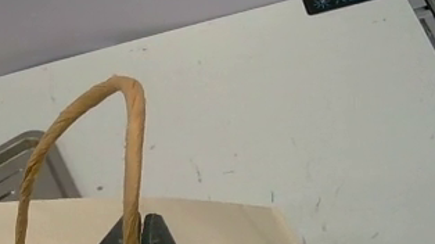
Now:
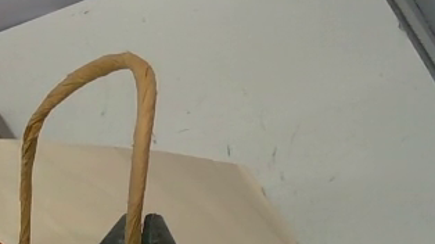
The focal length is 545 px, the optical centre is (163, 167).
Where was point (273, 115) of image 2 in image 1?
[320, 166]
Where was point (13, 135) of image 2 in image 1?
[62, 159]
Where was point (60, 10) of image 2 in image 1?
[119, 45]
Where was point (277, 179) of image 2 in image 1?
[319, 230]
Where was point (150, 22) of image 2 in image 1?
[205, 64]
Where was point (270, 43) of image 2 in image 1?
[322, 95]
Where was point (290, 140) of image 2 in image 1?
[334, 192]
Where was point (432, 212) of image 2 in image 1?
out of view
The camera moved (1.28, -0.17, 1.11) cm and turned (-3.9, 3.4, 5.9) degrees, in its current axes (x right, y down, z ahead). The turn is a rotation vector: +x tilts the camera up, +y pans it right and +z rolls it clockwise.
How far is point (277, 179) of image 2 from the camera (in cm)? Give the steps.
Same point in image 1: (319, 230)
Lens distortion: small
With the camera's turn undone = (319, 230) rotated by (3.9, -3.4, -5.9) degrees = (288, 178)
Shift in x = 288 - 277 = 11 px
Pixels from centre = 288 - 163 = 125 px
Depth = (focal length * move right - pixels from centre * move ahead) / shift = (545 * 1.28 - 125 * 1.11) / 11 = (697.6 - 138.75) / 11 = 558.85 / 11 = 50.8 cm
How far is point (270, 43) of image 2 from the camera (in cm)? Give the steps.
Same point in image 1: (322, 95)
Lens distortion: small
With the camera's turn undone = (322, 95) rotated by (3.9, -3.4, -5.9) degrees = (279, 44)
Shift in x = 279 - 270 = 9 px, too small to triangulate
Depth ≈ 58.5 cm
